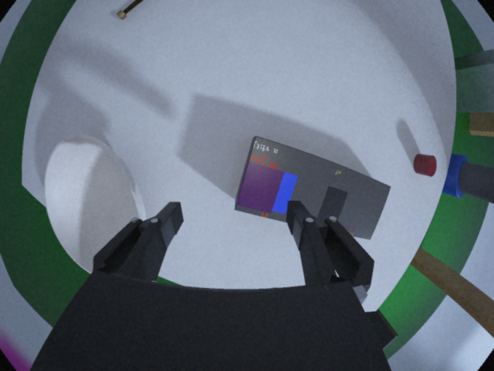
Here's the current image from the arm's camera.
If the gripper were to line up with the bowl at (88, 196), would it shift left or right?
left
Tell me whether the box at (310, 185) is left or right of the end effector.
right
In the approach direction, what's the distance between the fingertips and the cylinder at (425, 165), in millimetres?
48 millimetres
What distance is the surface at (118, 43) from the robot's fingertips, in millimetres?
253 millimetres
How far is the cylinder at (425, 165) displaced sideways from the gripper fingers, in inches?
right by 10.1 inches
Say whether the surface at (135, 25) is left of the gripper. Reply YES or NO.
YES
